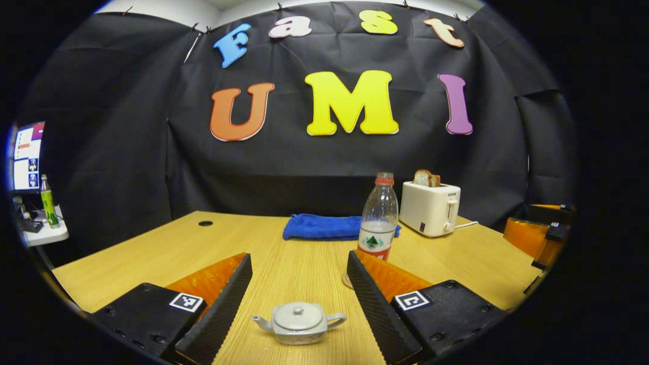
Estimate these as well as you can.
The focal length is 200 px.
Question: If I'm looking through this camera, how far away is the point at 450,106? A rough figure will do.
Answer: 58cm

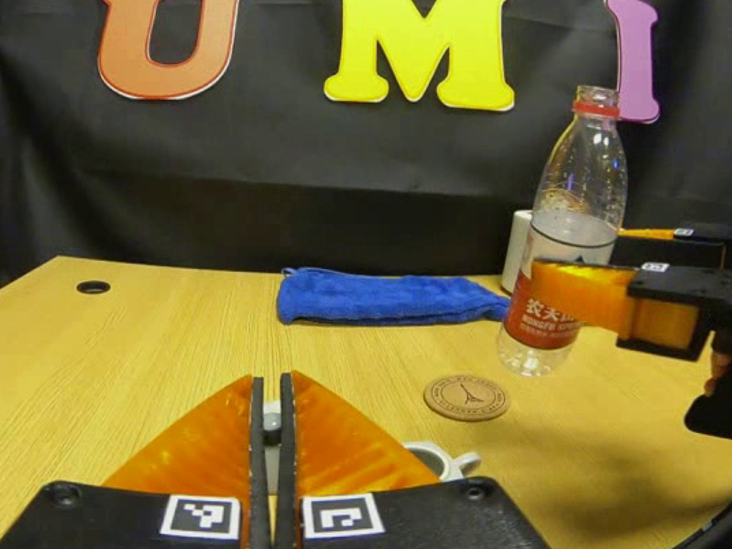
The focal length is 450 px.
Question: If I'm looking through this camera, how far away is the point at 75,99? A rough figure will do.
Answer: 62cm

